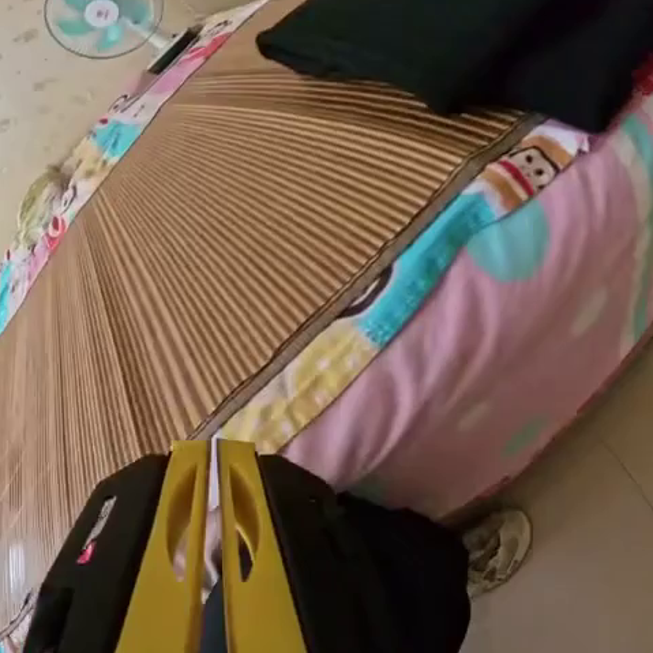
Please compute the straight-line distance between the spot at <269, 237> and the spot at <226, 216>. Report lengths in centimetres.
9.2 cm.
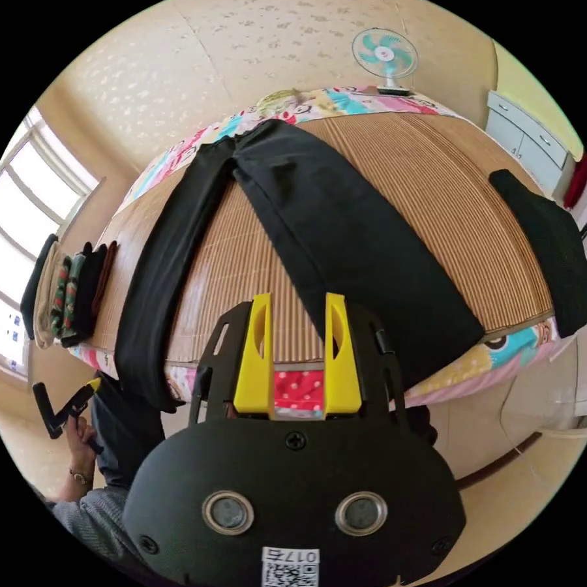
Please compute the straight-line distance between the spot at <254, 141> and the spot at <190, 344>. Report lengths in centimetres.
71.6 cm.
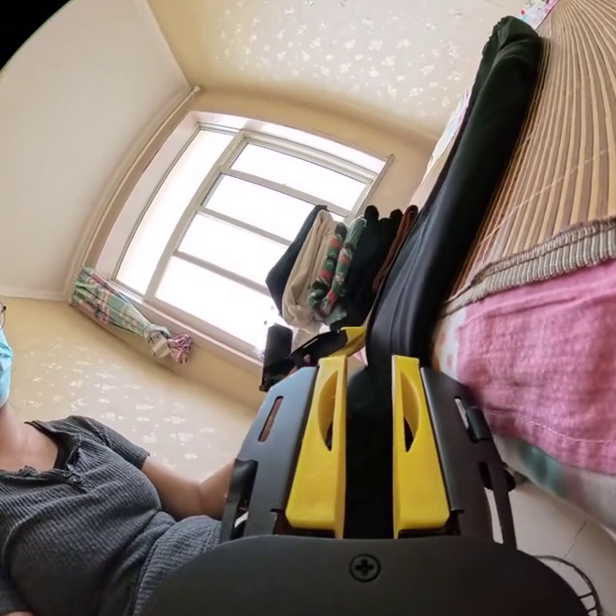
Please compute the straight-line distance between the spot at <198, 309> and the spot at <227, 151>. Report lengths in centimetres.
161.4 cm.
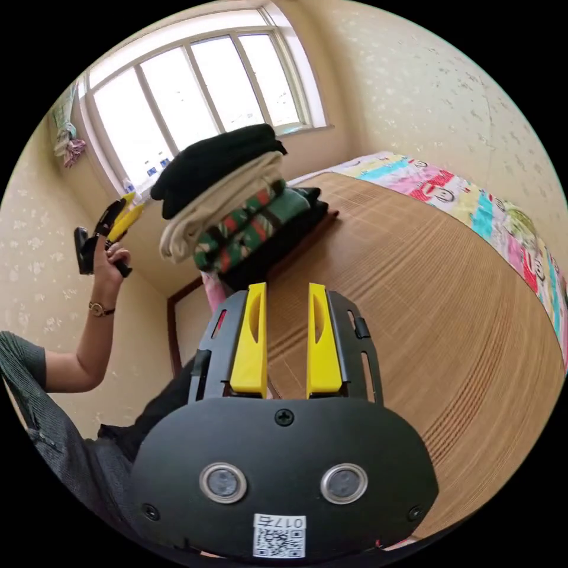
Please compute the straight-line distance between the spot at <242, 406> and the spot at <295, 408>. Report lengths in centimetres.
1.8 cm.
